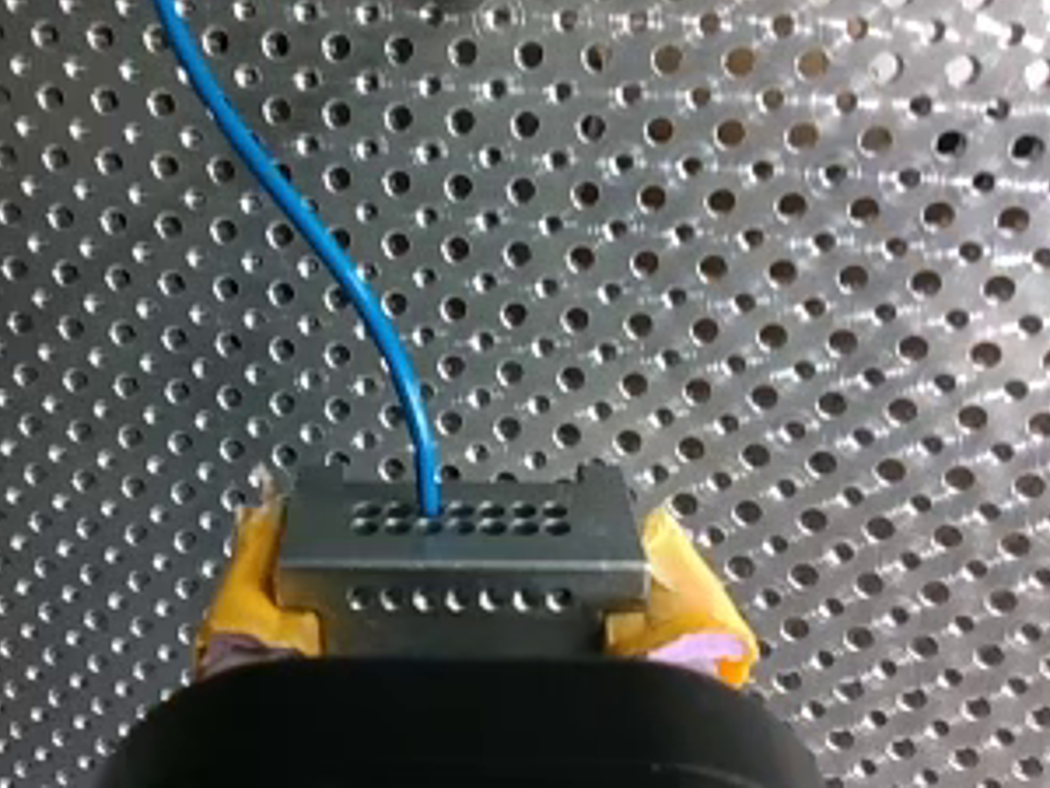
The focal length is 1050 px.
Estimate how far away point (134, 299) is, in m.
0.370
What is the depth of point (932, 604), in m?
0.340
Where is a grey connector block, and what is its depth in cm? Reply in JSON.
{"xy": [495, 579], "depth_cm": 12.5}
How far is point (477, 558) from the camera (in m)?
0.125
